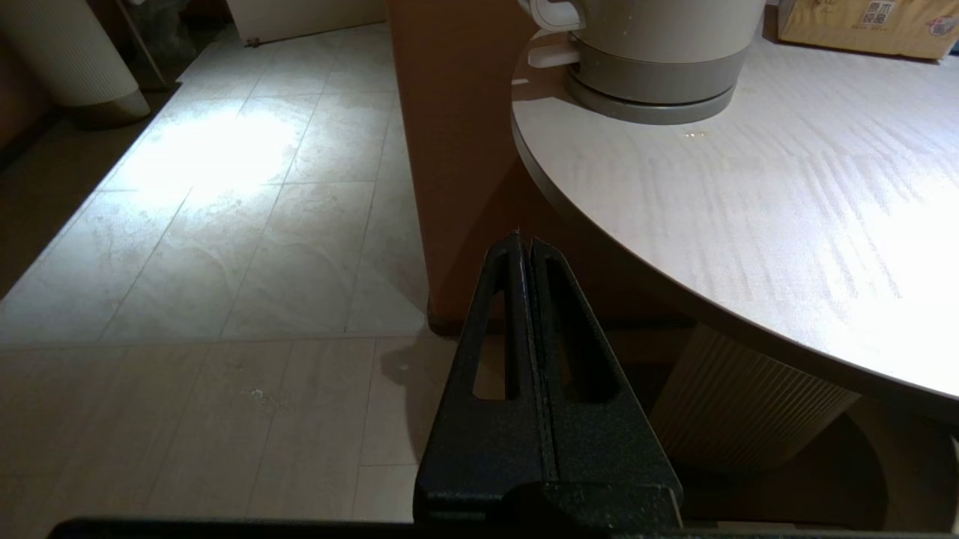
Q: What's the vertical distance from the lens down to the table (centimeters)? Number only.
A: 20.5
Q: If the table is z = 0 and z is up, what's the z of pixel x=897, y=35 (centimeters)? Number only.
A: 1.9
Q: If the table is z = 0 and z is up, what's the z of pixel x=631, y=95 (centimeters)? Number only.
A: 1.9
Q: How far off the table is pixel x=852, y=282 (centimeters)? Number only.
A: 0.0
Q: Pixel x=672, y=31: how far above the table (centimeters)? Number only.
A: 6.6
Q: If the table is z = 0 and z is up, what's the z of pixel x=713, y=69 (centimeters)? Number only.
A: 3.9
